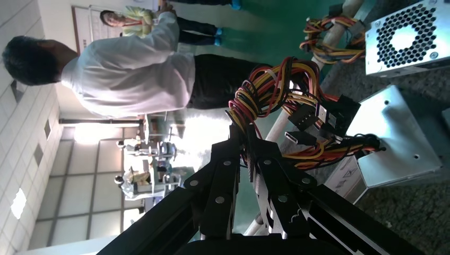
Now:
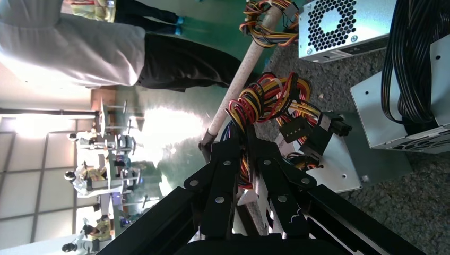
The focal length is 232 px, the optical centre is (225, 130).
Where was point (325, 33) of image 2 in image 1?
[397, 50]
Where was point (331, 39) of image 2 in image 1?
[405, 55]
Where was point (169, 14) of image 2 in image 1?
[208, 27]
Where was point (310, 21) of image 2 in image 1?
[379, 38]
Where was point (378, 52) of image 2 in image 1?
out of view
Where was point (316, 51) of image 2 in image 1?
[387, 68]
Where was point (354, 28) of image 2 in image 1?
[433, 45]
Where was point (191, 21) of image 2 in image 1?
[230, 31]
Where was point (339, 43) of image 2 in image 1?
[415, 60]
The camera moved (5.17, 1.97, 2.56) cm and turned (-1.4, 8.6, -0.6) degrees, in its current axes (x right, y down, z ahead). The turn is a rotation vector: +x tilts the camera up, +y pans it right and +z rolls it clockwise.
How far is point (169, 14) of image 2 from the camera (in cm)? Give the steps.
In image 1: (208, 27)
Lens distortion: small
Corrected for the turn = (208, 27) rotated by (1.4, -8.6, 0.6) degrees = (173, 17)
Disparity in x = 173 - 169 = 4 px, too small to triangulate
Estimated depth ≈ 253.1 cm
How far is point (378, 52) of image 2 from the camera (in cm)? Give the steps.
In image 1: out of view, so can't triangulate
Estimated depth ≈ 32.7 cm
